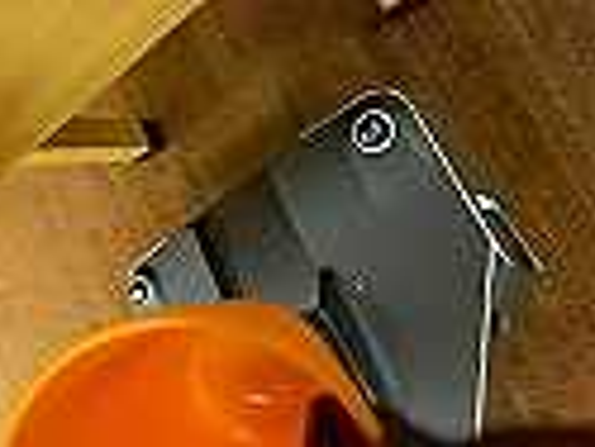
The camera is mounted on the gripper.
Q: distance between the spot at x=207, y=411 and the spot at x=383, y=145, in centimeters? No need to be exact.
45 cm.
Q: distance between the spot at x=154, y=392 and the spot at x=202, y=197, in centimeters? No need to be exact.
94 cm.
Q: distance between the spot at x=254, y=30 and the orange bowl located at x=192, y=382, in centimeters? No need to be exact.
89 cm.
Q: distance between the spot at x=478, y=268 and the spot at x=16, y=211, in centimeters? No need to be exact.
152 cm.
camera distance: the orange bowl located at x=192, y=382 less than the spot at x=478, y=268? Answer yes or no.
Yes.
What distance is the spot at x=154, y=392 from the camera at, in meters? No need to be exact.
0.15 m.
